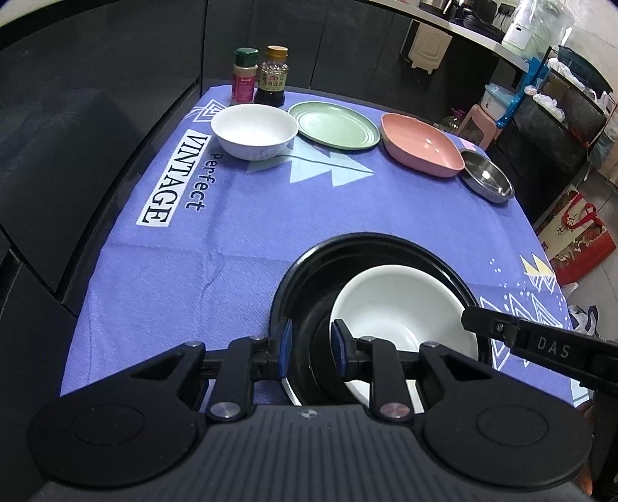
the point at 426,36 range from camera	1035 millimetres
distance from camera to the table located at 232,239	252 millimetres
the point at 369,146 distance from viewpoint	378 millimetres
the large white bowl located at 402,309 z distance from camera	201 millimetres
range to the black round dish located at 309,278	193 millimetres
